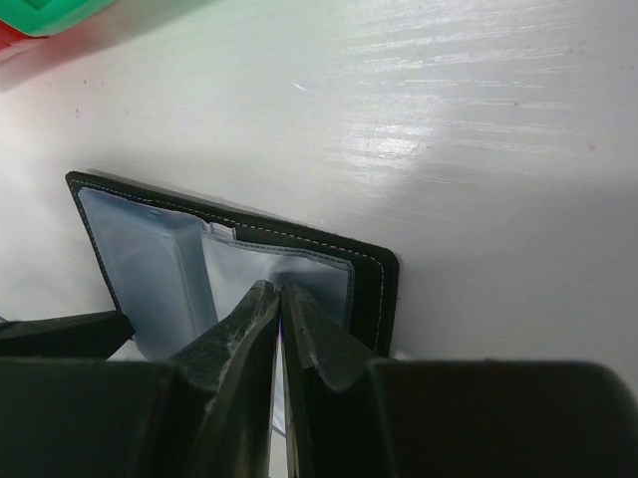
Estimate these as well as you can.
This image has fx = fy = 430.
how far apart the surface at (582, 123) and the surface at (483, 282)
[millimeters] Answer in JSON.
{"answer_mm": 45}

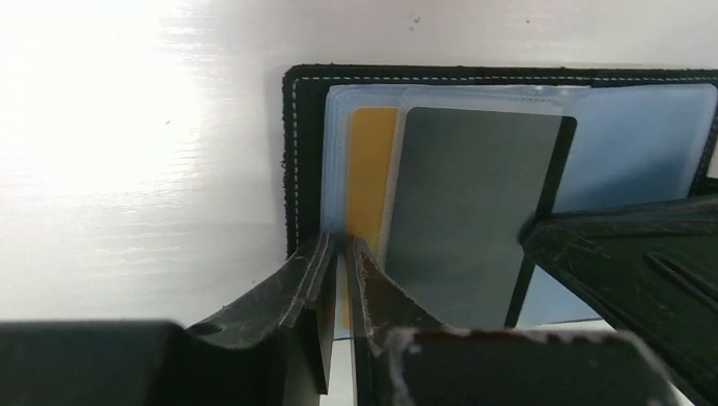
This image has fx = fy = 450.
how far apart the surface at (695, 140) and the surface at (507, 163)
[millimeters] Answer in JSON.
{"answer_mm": 74}

